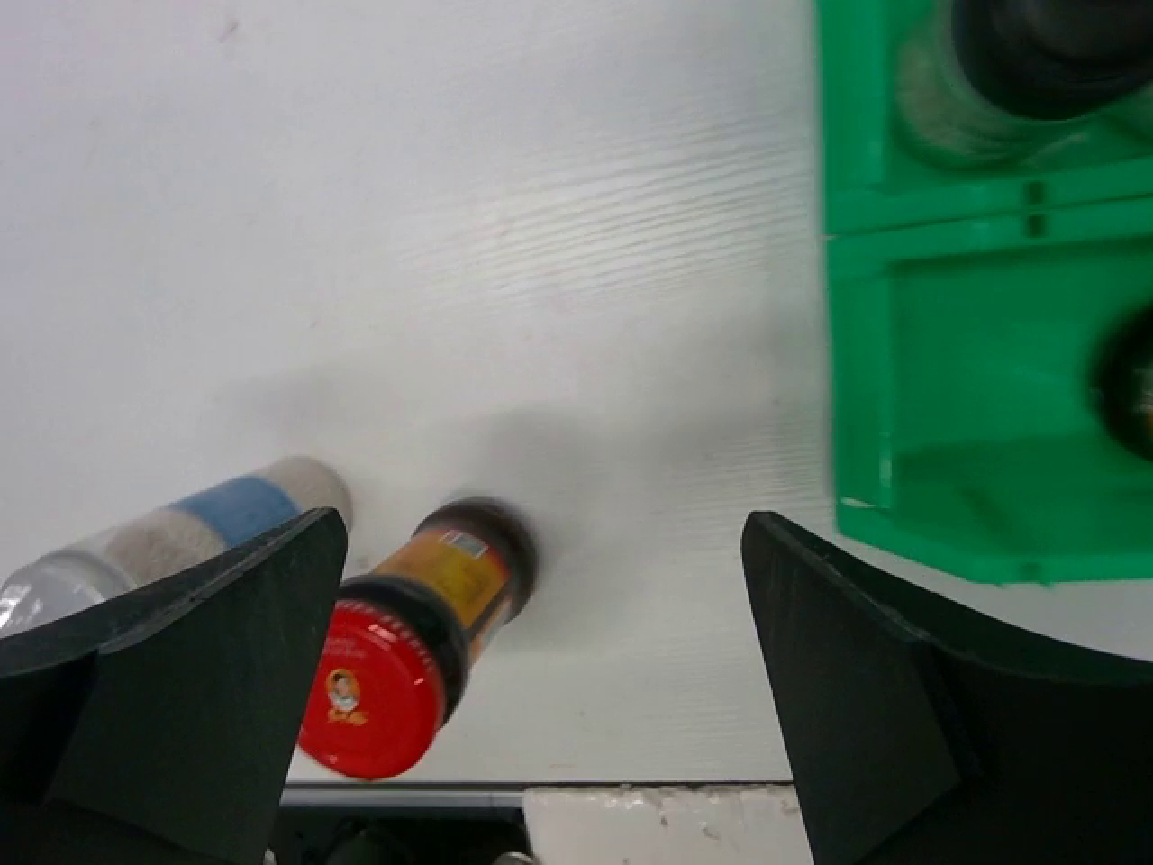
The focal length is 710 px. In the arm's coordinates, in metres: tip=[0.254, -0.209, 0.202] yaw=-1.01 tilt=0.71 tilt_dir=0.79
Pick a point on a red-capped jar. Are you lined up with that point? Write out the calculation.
Red-capped jar: pixel (415, 622)
Where the gripper would land if lowered straight down: (634, 403)
Offset right in the image ≈ -0.061 m
Offset up in the image ≈ -0.062 m
Image right, in the arm's axes = (cos(yaw), sin(yaw)) = (cos(-1.01), sin(-1.01)) = (0.532, -0.847)
Image up, in the arm's axes = (-sin(yaw), cos(yaw)) = (0.847, 0.532)
Move = offset right × image right + offset up × image up = -0.061 × (0.532, -0.847) + (-0.062) × (0.847, 0.532) = (-0.085, 0.019) m
Goal = tip + move = (0.254, -0.209) + (-0.085, 0.019) = (0.169, -0.190) m
Length of the move = √((-0.085)² + 0.019²) = 0.087 m
Lined up (within 0.02 m)? 0.087 ≥ 0.02, so no
